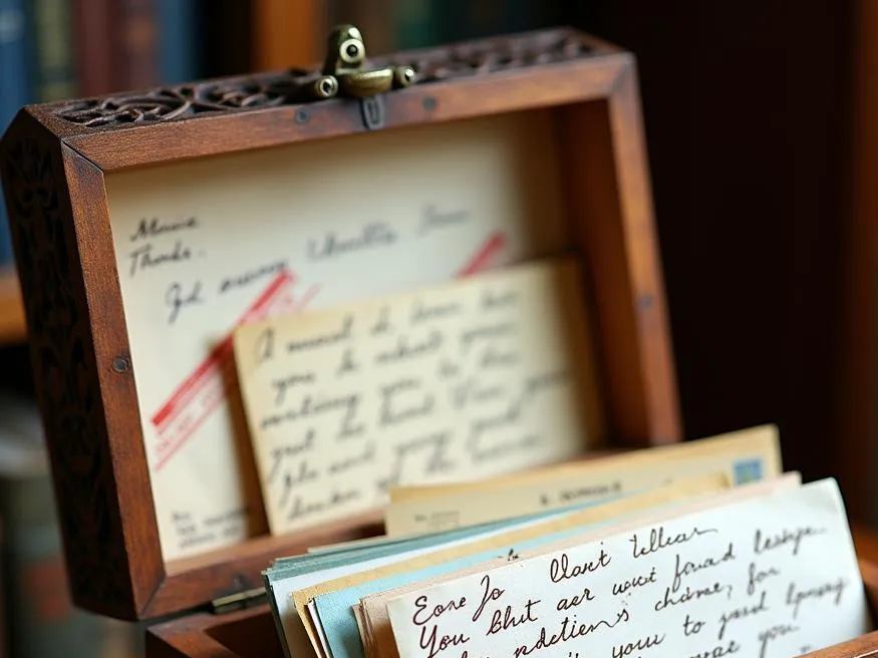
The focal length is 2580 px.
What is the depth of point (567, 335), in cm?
92.5
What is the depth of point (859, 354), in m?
1.219
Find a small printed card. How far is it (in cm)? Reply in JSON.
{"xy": [624, 619], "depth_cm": 78.5}
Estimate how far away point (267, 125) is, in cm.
80.9
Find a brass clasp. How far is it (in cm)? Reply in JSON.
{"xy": [354, 70], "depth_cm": 82.4}
